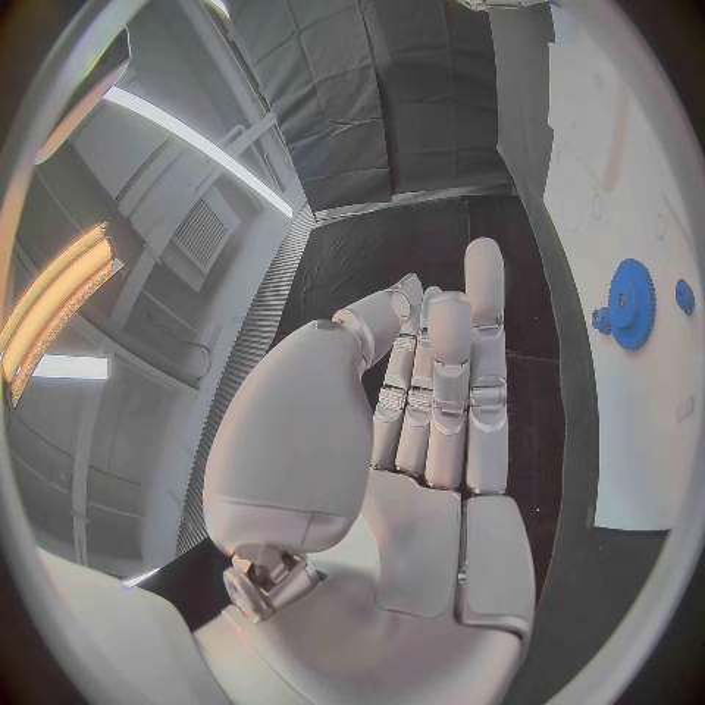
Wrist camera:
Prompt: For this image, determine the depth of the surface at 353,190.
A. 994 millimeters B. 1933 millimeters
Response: A.

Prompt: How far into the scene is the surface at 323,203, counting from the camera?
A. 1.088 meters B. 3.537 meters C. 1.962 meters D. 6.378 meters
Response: A.

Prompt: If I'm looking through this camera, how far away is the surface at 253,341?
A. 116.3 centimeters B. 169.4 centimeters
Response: A.

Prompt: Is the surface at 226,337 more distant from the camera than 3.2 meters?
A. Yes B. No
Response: B.

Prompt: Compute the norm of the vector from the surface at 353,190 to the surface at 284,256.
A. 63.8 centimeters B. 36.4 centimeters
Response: A.

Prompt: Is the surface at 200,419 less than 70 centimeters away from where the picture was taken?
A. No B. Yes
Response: A.

